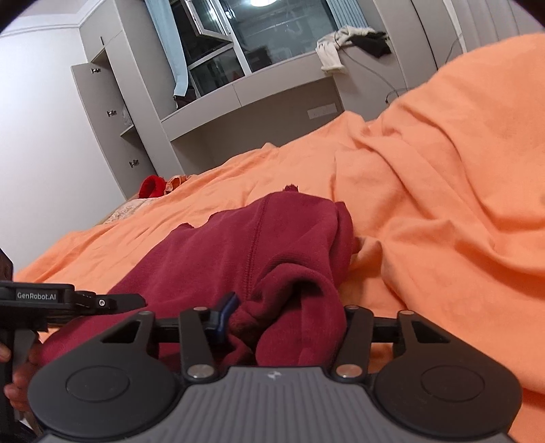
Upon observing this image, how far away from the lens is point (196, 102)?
5.411 feet

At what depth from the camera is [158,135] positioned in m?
1.825

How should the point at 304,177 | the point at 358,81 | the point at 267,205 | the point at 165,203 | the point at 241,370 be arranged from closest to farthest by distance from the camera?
the point at 241,370 < the point at 267,205 < the point at 304,177 < the point at 165,203 < the point at 358,81

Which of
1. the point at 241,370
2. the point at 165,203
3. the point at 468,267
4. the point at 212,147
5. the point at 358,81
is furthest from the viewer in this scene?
the point at 212,147

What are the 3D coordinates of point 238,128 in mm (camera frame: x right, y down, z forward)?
(-349, -1020, 2190)

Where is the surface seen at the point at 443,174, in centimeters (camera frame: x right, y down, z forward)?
(17.4, -6.6, 21.5)

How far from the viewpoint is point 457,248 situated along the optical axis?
150 millimetres

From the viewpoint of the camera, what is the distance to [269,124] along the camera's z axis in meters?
2.127

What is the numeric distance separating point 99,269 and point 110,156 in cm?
191.9

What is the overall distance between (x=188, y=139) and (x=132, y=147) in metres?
0.592

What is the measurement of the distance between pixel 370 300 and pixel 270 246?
2.94 inches

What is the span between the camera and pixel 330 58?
4.142ft

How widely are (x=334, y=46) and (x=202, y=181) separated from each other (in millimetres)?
1354

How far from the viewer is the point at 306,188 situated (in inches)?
13.12

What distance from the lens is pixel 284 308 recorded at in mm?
117

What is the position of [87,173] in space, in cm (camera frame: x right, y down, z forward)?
(-154.9, -53.8, 161.4)

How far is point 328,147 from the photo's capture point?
0.454 m

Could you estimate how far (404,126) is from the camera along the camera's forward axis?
0.997 ft

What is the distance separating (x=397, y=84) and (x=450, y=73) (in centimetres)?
136.2

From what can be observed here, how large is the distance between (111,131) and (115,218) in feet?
4.681

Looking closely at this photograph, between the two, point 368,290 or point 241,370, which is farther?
point 368,290

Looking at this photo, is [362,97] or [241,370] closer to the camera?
[241,370]

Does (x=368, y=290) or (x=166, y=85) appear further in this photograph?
(x=166, y=85)
